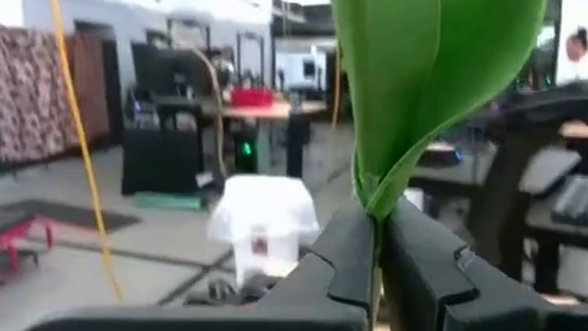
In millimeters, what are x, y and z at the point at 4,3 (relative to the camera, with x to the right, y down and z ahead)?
(-3348, -1894, 5396)

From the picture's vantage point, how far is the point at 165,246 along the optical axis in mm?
3444

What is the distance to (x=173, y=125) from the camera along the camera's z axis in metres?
4.553

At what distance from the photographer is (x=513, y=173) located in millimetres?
549

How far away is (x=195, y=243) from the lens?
3.498 m

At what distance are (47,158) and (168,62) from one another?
92.00 inches

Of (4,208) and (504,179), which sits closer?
(504,179)

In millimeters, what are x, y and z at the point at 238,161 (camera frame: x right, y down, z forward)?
(-588, -50, 4911)

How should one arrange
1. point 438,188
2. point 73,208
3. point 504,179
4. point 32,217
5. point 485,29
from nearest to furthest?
point 485,29
point 504,179
point 438,188
point 32,217
point 73,208

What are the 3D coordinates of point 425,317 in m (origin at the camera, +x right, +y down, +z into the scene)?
(0.021, 0.024, 0.070)

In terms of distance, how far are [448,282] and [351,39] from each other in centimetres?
4.7

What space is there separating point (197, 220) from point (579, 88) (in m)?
3.768

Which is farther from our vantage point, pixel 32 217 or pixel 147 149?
pixel 147 149

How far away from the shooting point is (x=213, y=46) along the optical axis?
216.49 inches

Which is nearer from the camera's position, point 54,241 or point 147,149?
point 54,241

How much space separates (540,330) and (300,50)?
5.422 metres

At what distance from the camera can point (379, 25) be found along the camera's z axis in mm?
81

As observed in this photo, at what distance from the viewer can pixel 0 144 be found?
17.182 ft

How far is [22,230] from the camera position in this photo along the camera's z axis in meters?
3.128

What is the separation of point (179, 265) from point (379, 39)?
3232 mm

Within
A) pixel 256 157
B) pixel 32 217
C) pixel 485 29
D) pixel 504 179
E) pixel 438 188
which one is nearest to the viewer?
pixel 485 29

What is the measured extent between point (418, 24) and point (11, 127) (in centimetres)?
618.8

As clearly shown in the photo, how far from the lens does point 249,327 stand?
3.6 cm
